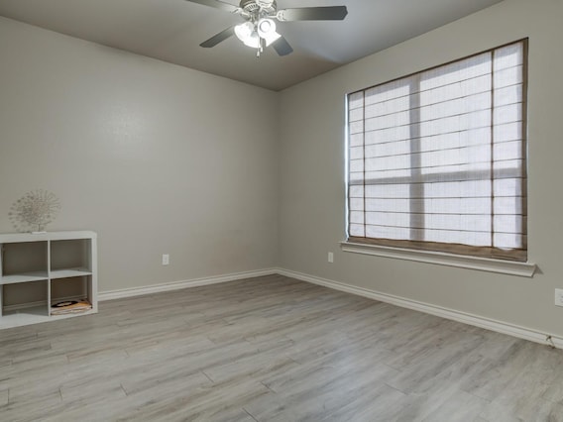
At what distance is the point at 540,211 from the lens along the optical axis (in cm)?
255

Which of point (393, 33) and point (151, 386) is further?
point (393, 33)

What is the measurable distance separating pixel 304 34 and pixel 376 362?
2813 millimetres

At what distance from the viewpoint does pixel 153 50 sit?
3.49 metres

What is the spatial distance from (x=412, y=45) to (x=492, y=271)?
7.18ft

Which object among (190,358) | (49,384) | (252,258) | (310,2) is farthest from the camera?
(252,258)

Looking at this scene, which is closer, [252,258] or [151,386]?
[151,386]

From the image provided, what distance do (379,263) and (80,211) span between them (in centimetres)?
308

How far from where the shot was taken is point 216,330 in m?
2.66

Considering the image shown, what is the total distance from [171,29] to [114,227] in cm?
202

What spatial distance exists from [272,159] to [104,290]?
2.68 meters

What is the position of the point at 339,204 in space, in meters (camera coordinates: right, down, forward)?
(0.69, -0.08, 4.05)

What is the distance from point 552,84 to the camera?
8.16 ft

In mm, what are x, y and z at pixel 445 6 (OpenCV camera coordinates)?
(1304, -1630, 2744)

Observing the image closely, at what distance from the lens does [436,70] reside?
3152 mm

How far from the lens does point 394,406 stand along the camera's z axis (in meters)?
1.70

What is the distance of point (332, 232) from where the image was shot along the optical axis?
4.12 meters

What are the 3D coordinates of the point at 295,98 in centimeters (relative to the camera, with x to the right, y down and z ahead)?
(19, -153, 460)

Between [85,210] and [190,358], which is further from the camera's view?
[85,210]

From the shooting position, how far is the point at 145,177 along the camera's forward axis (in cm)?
367

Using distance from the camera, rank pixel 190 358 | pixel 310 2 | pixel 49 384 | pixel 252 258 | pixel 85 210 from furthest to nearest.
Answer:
pixel 252 258 > pixel 85 210 > pixel 310 2 > pixel 190 358 > pixel 49 384

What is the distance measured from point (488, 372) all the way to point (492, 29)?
2561 millimetres

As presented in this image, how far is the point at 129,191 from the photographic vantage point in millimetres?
3565
